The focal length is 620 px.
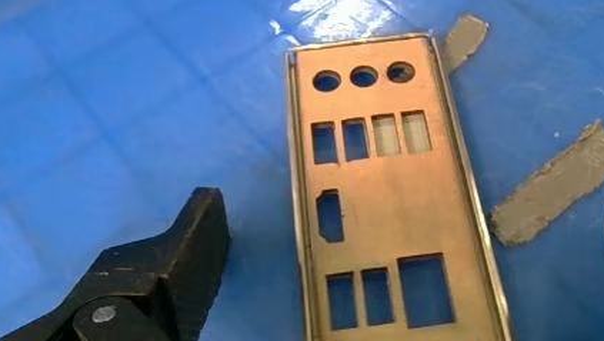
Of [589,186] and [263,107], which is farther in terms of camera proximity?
[263,107]

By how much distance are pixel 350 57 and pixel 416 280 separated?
0.228ft

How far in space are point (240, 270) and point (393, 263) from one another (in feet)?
0.123

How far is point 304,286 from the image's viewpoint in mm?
149

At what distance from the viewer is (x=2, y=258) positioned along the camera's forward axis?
166mm

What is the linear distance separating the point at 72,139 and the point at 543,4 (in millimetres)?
145

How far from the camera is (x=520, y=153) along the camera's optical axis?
16.0cm

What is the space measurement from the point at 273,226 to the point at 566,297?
0.074 meters

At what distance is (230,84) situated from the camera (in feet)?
0.605

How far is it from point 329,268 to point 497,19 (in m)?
0.094

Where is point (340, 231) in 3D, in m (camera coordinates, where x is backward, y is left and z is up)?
(-0.158, -0.010, -0.016)

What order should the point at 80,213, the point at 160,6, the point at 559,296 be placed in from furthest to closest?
the point at 160,6 → the point at 80,213 → the point at 559,296

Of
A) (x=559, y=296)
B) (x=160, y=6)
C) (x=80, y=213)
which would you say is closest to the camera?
(x=559, y=296)

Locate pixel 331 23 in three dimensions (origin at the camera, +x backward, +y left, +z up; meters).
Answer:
(-0.191, -0.010, 0.045)

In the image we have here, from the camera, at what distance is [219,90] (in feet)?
0.603

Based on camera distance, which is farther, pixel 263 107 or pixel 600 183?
pixel 263 107

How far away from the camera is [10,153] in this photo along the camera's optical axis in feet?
0.598

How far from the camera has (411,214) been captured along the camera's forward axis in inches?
6.13

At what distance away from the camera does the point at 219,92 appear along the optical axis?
183mm

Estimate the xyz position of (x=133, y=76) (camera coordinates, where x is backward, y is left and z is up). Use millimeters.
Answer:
(-191, 49, 28)

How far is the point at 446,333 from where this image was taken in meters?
0.140

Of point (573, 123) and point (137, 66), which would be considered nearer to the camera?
point (573, 123)

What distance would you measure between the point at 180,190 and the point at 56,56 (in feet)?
0.217
